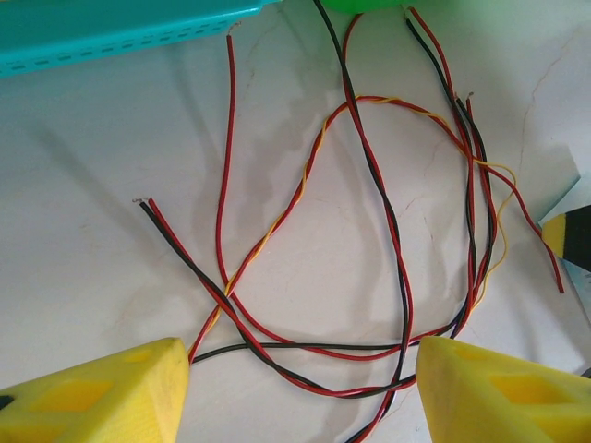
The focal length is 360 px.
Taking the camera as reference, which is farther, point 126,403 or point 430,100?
point 430,100

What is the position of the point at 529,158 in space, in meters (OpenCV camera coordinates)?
(0.226, -0.061, 0.349)

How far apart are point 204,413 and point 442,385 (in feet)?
0.629

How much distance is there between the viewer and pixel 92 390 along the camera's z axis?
73mm

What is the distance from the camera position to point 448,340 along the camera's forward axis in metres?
0.087

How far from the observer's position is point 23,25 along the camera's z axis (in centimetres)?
11.0

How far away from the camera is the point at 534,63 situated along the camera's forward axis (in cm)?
35.8

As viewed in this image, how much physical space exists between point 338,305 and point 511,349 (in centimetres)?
18.7

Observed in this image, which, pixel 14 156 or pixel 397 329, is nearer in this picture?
pixel 14 156

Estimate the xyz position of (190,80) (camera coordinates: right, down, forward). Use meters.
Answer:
(-0.067, -0.090, 0.231)

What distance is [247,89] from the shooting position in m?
0.245

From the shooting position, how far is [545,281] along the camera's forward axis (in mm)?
350

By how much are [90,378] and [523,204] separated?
1.210 feet

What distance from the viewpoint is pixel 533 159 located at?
1.152 feet

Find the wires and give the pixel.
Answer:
(369,185)

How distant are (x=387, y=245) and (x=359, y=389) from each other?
10.9 centimetres

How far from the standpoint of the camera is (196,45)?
23.3 cm

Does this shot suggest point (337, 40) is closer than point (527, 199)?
Yes
